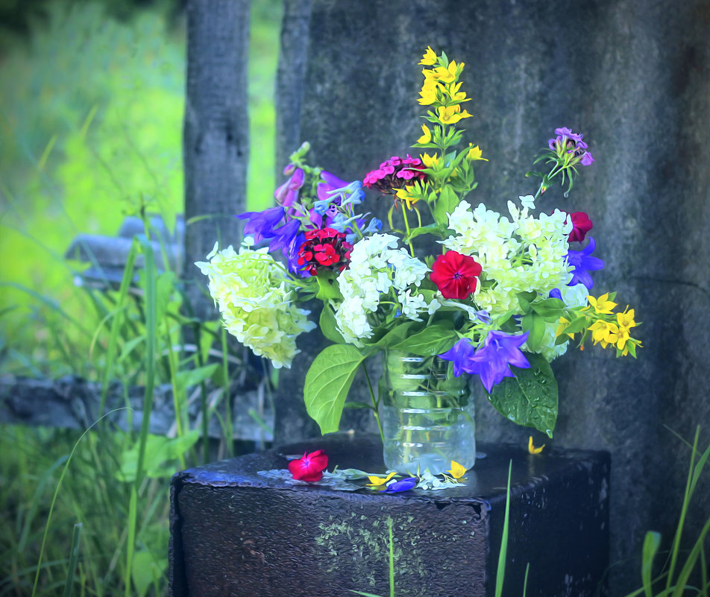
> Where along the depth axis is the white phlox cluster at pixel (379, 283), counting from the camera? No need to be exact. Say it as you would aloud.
One hundred six centimetres.
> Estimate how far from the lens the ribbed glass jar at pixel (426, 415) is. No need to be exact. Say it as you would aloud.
One hundred thirteen centimetres.
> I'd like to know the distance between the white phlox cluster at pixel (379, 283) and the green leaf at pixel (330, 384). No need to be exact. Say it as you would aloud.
Fourteen centimetres.
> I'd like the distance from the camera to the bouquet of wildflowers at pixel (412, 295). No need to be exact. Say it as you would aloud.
One hundred ten centimetres.
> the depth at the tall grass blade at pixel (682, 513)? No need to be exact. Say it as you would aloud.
One hundred twelve centimetres.
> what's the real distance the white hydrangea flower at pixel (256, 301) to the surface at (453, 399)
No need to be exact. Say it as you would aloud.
Twenty-two centimetres.
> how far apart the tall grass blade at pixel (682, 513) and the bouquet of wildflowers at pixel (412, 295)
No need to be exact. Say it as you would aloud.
Thirty-five centimetres.
